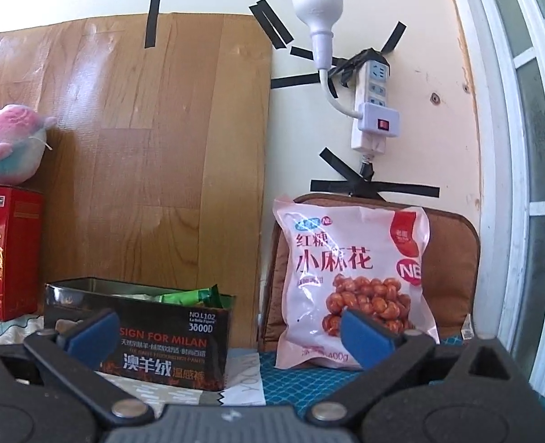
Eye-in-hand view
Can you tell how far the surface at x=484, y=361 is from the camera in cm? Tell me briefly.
The surface at x=484, y=361 is at a depth of 7.4 cm.

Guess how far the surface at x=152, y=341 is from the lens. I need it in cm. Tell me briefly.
The depth of the surface at x=152, y=341 is 28.9 cm.

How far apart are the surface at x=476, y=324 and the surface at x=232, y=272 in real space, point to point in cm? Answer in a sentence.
Between the surface at x=476, y=324 and the surface at x=232, y=272, the distance is 44.8 cm.

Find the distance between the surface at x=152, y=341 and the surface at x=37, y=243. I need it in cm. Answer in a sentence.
The distance of the surface at x=152, y=341 from the surface at x=37, y=243 is about 30.8 cm.

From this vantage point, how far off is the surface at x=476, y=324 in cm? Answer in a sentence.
The distance between the lens and the surface at x=476, y=324 is 51.2 cm.

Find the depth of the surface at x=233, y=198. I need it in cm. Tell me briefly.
The depth at the surface at x=233, y=198 is 47.2 cm.

